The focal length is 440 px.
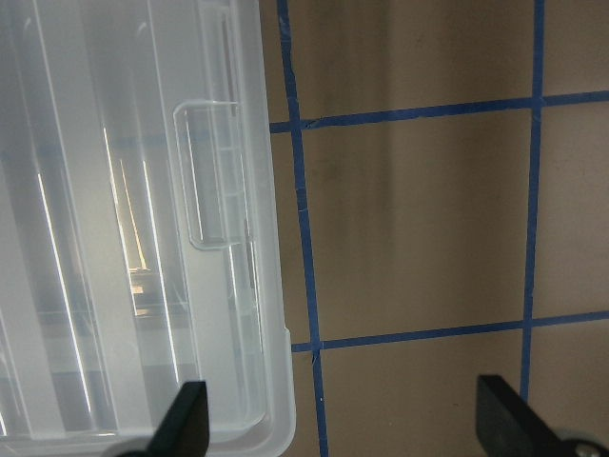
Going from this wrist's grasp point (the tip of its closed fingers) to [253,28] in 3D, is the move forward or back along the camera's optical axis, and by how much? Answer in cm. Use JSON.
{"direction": "forward", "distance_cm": 11.7}

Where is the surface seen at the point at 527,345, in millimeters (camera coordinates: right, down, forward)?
(251, 132, 502)

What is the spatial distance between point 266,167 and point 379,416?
365mm

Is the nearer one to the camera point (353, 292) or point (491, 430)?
point (491, 430)

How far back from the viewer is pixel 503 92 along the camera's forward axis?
0.428 m

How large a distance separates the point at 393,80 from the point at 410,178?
0.096 meters

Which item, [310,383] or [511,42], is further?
[310,383]

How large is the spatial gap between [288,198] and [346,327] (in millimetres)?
157

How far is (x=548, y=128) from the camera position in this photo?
0.438m

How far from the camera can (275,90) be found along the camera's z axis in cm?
41.9

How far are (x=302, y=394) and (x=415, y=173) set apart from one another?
27.9 centimetres

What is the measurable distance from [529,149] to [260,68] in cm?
30.1

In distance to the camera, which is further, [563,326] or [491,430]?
[563,326]

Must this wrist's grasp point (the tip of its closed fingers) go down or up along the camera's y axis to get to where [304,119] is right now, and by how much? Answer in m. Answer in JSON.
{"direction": "up", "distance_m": 0.163}

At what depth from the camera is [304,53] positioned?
1.349 ft

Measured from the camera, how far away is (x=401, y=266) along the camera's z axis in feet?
1.545

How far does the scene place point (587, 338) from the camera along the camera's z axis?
0.503 m

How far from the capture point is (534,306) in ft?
1.605

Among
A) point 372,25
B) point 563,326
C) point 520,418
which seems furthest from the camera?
point 563,326

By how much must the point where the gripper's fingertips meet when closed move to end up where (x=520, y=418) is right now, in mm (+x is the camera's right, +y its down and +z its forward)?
(45, -7, -43)

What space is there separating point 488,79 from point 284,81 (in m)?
0.196

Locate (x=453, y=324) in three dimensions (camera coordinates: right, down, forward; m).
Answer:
(0.163, 0.106, 0.492)

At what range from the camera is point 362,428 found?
20.62 inches

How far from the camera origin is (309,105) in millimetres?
423

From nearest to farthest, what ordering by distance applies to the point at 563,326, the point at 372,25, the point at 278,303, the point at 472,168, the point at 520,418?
1. the point at 520,418
2. the point at 278,303
3. the point at 372,25
4. the point at 472,168
5. the point at 563,326

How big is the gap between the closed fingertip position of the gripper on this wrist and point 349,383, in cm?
36.8

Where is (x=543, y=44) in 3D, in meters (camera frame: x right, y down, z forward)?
(0.225, -0.175, 0.417)
